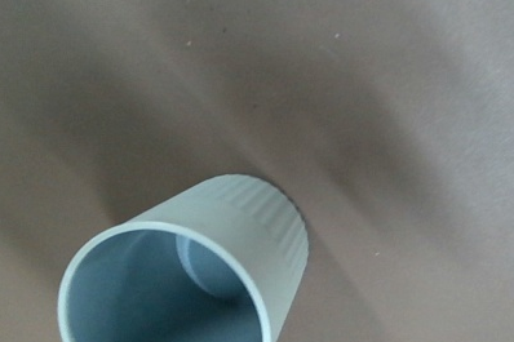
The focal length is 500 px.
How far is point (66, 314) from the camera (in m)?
0.19
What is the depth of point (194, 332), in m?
0.24
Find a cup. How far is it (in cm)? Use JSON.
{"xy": [189, 285], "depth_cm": 26.2}
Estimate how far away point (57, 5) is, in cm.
24.9
